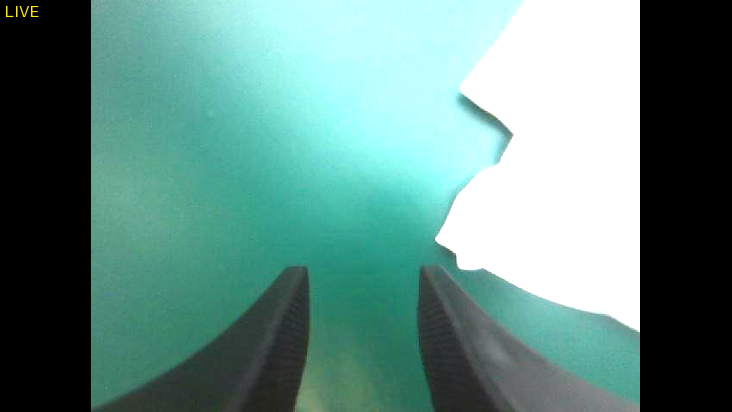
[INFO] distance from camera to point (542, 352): 17.8 centimeters
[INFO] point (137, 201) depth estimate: 20.0 centimeters
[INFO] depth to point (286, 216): 19.3 centimeters
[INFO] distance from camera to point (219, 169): 19.6 centimeters
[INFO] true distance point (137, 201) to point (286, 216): 7.2 centimeters
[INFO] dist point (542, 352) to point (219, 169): 16.0 centimeters
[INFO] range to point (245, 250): 19.4 centimeters
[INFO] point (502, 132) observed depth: 18.2 centimeters
